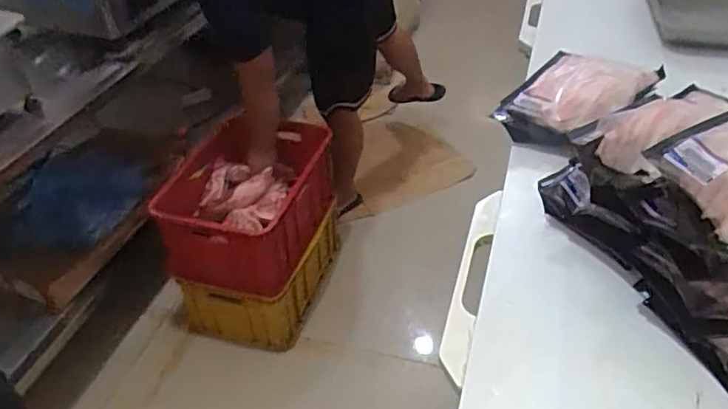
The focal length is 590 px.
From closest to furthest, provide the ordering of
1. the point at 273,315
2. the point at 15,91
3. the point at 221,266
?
the point at 15,91 → the point at 273,315 → the point at 221,266

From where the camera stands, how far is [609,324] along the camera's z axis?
2.021ft

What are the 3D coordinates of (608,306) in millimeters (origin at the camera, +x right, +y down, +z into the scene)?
(267, 111, 629)

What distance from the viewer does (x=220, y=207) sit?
1712 millimetres

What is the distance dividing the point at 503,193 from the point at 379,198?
1.691 meters

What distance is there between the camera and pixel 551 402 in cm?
56.9

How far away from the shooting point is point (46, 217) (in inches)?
71.60

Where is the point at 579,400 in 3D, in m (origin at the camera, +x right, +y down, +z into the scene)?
(0.208, 0.190, 0.564)

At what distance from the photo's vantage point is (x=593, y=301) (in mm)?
636

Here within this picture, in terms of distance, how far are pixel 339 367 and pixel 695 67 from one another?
1.276m

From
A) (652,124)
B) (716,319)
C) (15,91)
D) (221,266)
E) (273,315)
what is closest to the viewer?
(716,319)

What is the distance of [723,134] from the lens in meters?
0.599

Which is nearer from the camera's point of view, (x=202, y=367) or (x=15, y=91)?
(x=15, y=91)

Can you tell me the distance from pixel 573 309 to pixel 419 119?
2083 millimetres

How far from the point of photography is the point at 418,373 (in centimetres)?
174.0

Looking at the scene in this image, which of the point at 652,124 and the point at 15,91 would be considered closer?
the point at 652,124

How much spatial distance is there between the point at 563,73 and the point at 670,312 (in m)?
0.446

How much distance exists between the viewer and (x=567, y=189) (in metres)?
0.710

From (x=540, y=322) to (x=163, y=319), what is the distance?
1514 millimetres

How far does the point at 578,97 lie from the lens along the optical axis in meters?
0.845

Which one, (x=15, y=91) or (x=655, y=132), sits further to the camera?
(x=15, y=91)

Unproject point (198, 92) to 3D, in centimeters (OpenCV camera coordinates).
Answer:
(-60.4, -41.3, 219.9)

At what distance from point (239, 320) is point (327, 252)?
1.161ft
